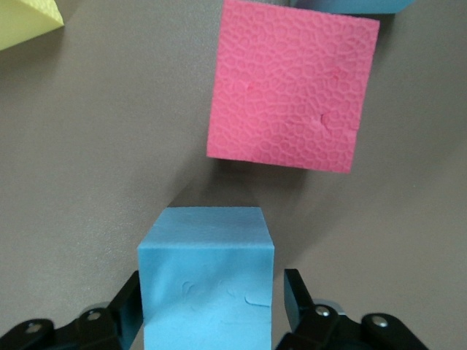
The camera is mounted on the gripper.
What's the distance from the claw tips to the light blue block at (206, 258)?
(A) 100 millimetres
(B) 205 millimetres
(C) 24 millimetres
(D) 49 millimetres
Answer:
D
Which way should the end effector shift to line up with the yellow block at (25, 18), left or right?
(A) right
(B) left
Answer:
B
